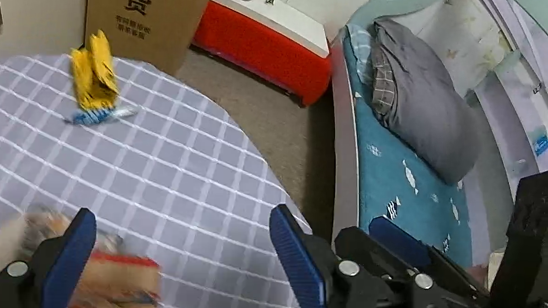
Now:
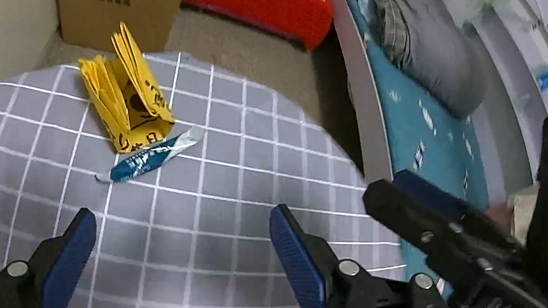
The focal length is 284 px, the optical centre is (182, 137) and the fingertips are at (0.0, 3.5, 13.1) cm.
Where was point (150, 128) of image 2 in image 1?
[104, 98]
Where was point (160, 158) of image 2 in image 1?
[106, 116]
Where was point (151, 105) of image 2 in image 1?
[102, 77]
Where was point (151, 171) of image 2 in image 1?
[99, 124]
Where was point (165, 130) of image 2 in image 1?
[113, 101]
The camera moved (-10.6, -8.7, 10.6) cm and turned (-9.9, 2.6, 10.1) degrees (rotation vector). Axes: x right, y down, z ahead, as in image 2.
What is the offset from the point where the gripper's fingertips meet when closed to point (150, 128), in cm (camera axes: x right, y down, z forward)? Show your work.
In image 1: (104, 98)
Lens distortion: small
Without the rotation = (104, 98) rotated by (9.9, -2.6, -10.1) degrees = (77, 62)
Disparity in x = 77 - 150 = -73 px
Pixels from centre = 77 - 182 = -105 px
Depth = (focal length * move right - pixels from centre * move ahead) / disparity = (284 * (-10.6) - (-105) * 10.6) / (-73) = (-3010.4 - (-1113)) / (-73) = -1897.4 / (-73) = 26.0 cm
Right of the camera = (x - centre x) * depth / focal length = (150 - 182) * 26.0 / 284 = -2.9 cm
Down from the camera = (y - centre y) * depth / focal length = (128 - 137) * 26.0 / 284 = -0.8 cm
From the fingertips = (right, down, depth) - fingertips = (-2.9, -0.8, 26.0) - (0.0, 3.5, 13.1) = (-2.9, -4.3, 12.9) cm
If I closed now, would that point be between the fingertips? no
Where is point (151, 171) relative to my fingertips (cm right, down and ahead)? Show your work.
In image 1: (99, 124)
Lens distortion: small
Without the rotation = (99, 124) rotated by (9.9, -2.6, -10.1) degrees = (78, 90)
Disparity in y = 90 - 171 = -81 px
Pixels from centre = 90 - 137 = -47 px
Depth = (focal length * move down - pixels from centre * move ahead) / disparity = (284 * (-8.7) - (-47) * 10.6) / (-81) = (-2470.8 - (-498.2)) / (-81) = -1972.6 / (-81) = 24.4 cm
Right of the camera = (x - centre x) * depth / focal length = (151 - 182) * 24.4 / 284 = -2.7 cm
Down from the camera = (y - centre y) * depth / focal length = (171 - 137) * 24.4 / 284 = 2.9 cm
From the fingertips = (right, down, depth) - fingertips = (-2.7, 2.9, 24.4) - (0.0, 3.5, 13.1) = (-2.7, -0.6, 11.3) cm
If I closed now, would that point be between the fingertips? no
